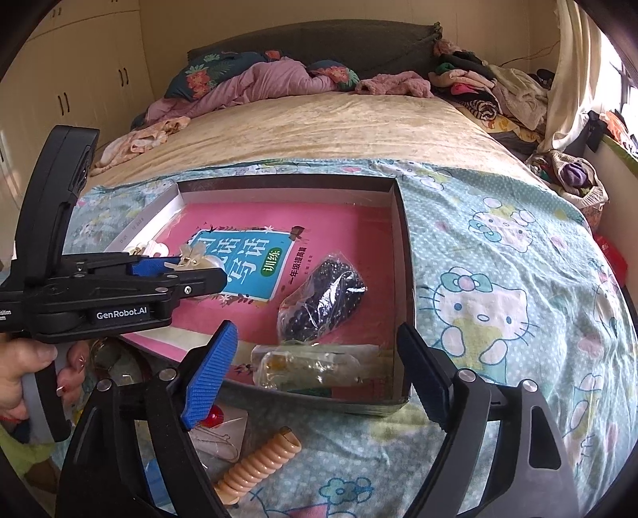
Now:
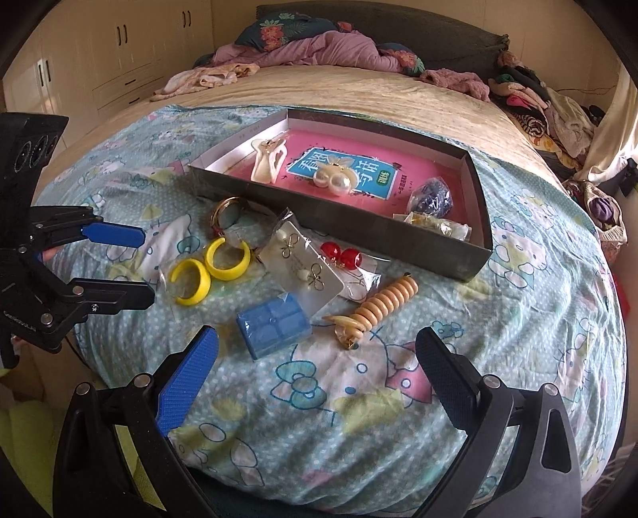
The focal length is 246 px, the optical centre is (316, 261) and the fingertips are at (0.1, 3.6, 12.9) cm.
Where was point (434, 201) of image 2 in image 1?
[319, 307]
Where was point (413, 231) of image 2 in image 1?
[268, 394]
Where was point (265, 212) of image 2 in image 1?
[136, 347]
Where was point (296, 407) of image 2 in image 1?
out of view
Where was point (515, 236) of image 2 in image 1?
[477, 296]
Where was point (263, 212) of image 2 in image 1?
[135, 346]
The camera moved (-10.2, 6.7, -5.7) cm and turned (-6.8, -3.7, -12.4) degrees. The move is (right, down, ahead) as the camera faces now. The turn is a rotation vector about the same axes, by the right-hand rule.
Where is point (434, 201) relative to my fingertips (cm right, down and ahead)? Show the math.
In image 1: (319, 307)
Lens distortion: too large to triangulate
Estimated depth: about 19.8 cm
Right of the camera: about 10.6 cm
Down from the camera: about -5.5 cm
Offset = (right, down, depth) - fingertips = (10.6, -5.5, 19.8) - (0.1, 3.6, 12.9) = (10.5, -9.1, 6.9) cm
Would the fingertips close on that exact spot? no
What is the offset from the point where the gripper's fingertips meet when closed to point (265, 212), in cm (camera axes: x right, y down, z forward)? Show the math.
In image 1: (136, 347)
Lens distortion: too large to triangulate
Estimated depth: about 22.1 cm
Right of the camera: about -4.7 cm
Down from the camera: about -4.5 cm
Offset = (right, down, depth) - fingertips = (-4.7, -4.5, 22.1) - (0.1, 3.6, 12.9) = (-4.8, -8.1, 9.2) cm
Would the fingertips close on that exact spot? no
